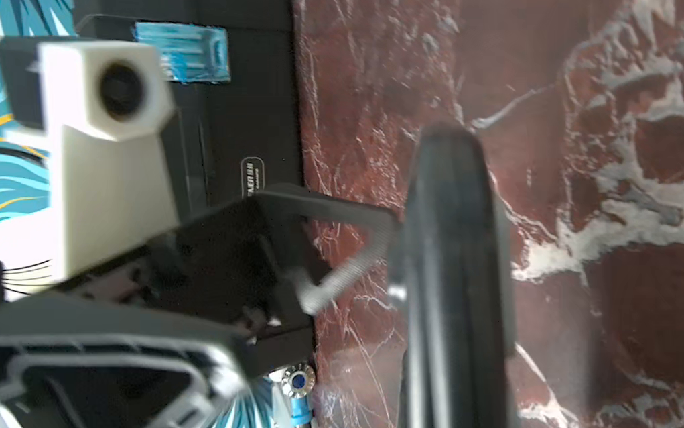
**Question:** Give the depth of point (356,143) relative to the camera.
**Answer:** about 37.4 cm

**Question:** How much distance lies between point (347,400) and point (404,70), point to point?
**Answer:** about 32.5 cm

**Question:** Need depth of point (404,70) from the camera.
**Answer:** about 28.4 cm

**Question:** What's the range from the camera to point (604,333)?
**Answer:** about 15.5 cm

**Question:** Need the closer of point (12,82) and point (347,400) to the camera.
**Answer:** point (12,82)

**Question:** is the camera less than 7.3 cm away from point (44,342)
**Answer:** no

